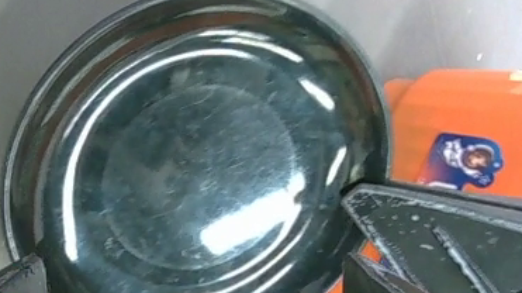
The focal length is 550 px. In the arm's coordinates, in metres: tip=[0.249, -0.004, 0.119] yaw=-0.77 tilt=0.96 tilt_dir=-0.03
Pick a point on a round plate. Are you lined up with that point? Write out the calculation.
Round plate: at (189, 145)
Spot straight below the gripper: (57, 214)
Gap right in the image ≈ 0.046 m
Gap up in the image ≈ 0.020 m
Image right, in the arm's axes = (cos(yaw), sin(yaw)) = (cos(-0.77), sin(-0.77)) = (0.718, -0.696)
Image up, in the arm's axes = (-sin(yaw), cos(yaw)) = (0.696, 0.718)
Move = gap right · image right + gap up · image up = 0.046 · (0.718, -0.696) + 0.020 · (0.696, 0.718) = (0.047, -0.018) m
New position = tip + move = (0.249, -0.004) + (0.047, -0.018) = (0.296, -0.022) m
Length of the move = √(0.047² + (-0.018)²) = 0.050 m
Lined up (within 0.02 m)? 0.050 ≥ 0.02, so no
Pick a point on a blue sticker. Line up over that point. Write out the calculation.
Blue sticker: at (460, 159)
Spot straight below the gripper: (57, 214)
Gap right in the image ≈ 0.249 m
Gap up in the image ≈ -0.014 m (measured parallel to the ground, though from here the point appears above the landing spot)
Image right, in the arm's axes = (cos(yaw), sin(yaw)) = (cos(-0.77), sin(-0.77)) = (0.718, -0.696)
Image up, in the arm's axes = (-sin(yaw), cos(yaw)) = (0.696, 0.718)
Move = gap right · image right + gap up · image up = 0.249 · (0.718, -0.696) + (-0.014) · (0.696, 0.718) = (0.169, -0.183) m
New position = tip + move = (0.249, -0.004) + (0.169, -0.183) = (0.418, -0.187) m
Length of the move = √(0.169² + (-0.183)²) = 0.249 m
Lined up before moving (within 0.02 m)? 0.249 ≥ 0.02, so no
